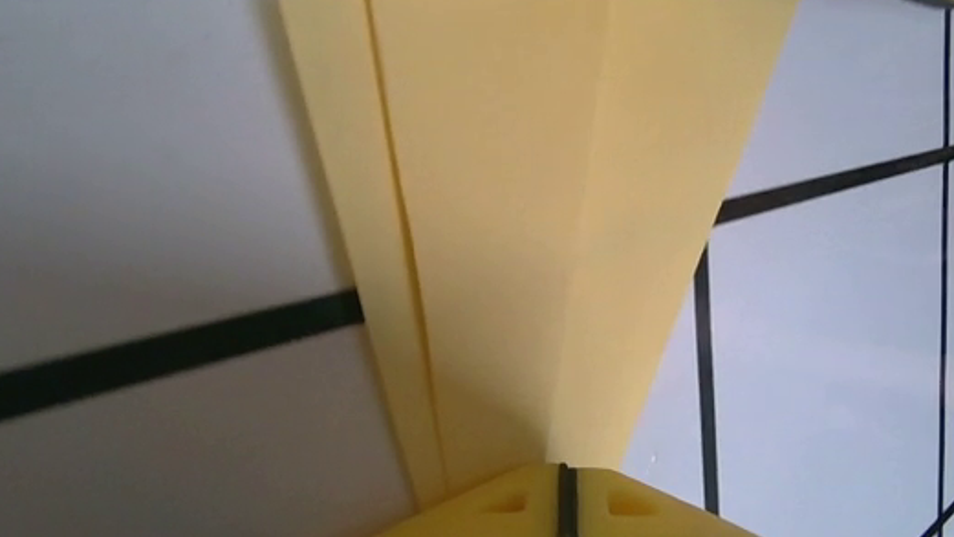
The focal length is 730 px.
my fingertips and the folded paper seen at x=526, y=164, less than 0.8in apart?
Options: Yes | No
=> No
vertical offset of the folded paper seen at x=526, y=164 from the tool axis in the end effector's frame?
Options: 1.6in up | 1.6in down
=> 1.6in up
